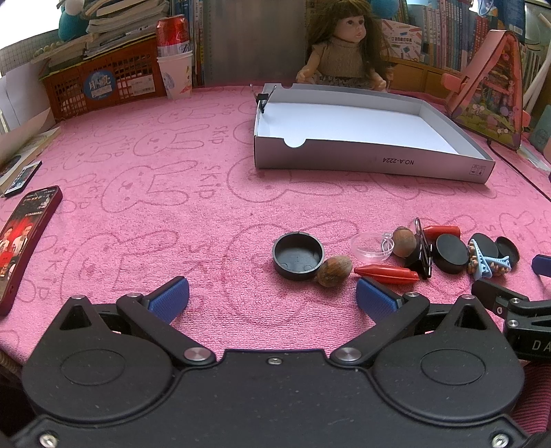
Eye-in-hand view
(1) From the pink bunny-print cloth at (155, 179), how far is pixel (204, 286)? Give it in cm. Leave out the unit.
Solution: 14.4
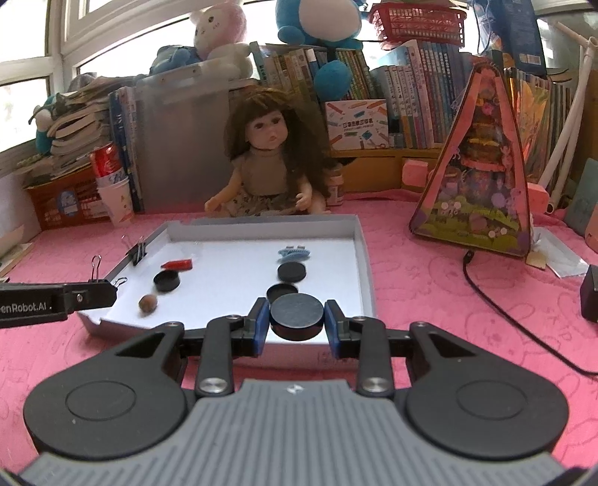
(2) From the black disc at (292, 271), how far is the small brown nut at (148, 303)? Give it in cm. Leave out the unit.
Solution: 16.7
